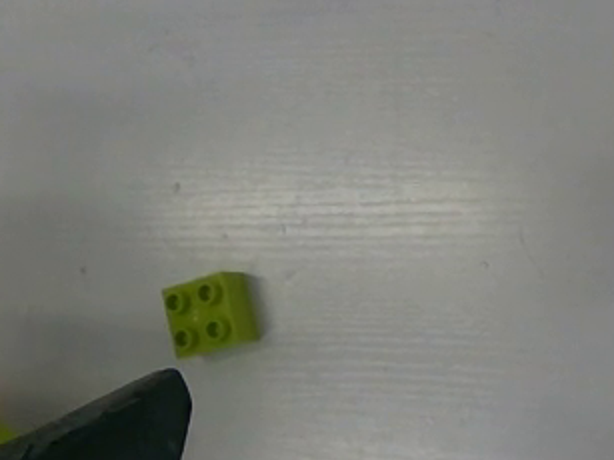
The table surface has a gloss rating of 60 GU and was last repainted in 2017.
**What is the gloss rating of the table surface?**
60 GU

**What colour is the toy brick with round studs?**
The toy brick is lime green.

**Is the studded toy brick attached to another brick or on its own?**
The toy brick is on its own, not attached to another.

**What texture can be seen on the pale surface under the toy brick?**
Fine, grain-like lines

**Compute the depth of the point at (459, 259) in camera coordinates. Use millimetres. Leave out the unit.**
319

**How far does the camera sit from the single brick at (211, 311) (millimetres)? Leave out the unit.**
346

